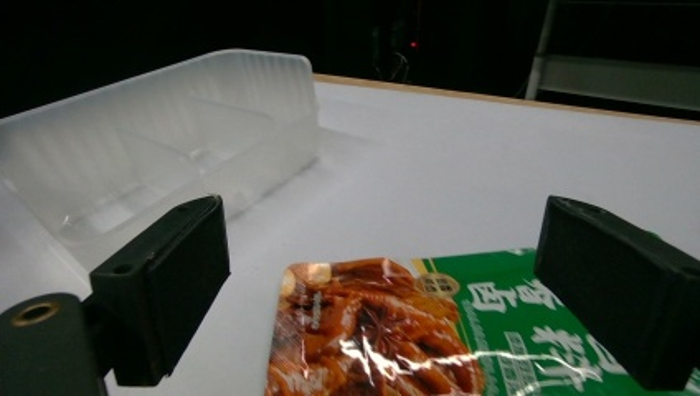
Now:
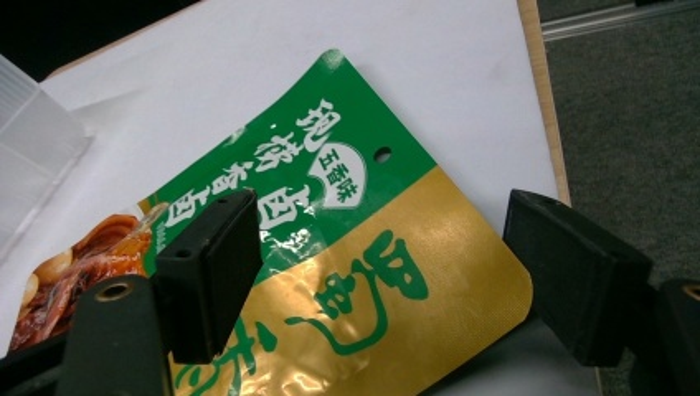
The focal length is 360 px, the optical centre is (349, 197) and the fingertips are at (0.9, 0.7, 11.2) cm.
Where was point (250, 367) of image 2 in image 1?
out of view
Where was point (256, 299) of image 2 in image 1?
out of view
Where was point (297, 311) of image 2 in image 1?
out of view
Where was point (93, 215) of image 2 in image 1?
[336, 236]
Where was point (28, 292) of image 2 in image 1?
[285, 286]
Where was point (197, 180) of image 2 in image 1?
[491, 274]
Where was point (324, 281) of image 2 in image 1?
out of view
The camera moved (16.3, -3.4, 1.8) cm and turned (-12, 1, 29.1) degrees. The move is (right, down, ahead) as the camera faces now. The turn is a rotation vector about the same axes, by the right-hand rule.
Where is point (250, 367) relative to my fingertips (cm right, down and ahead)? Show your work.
Match in image 1: out of view, so can't triangulate
Depth by eye ≈ 12.4 cm
Right of the camera = (x - centre x) · depth / focal length = (250 - 349) · 12.4 / 360 = -3.4 cm
Down from the camera = (y - centre y) · depth / focal length = (367 - 197) · 12.4 / 360 = 5.9 cm
From the fingertips = (right, down, depth) - fingertips = (-3.4, 5.9, 12.4) - (0.9, 0.7, 11.2) = (-4.3, 5.2, 1.2) cm
Would the fingertips close on that exact spot? no
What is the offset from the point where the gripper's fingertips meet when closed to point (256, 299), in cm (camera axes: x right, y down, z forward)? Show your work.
Match in image 1: out of view, so can't triangulate
Depth by eye ≈ 13.5 cm
Right of the camera = (x - centre x) · depth / focal length = (256 - 349) · 13.5 / 360 = -3.5 cm
Down from the camera = (y - centre y) · depth / focal length = (299 - 197) · 13.5 / 360 = 3.8 cm
From the fingertips = (right, down, depth) - fingertips = (-3.5, 3.8, 13.5) - (0.9, 0.7, 11.2) = (-4.4, 3.1, 2.3) cm
Would the fingertips close on that exact spot? no
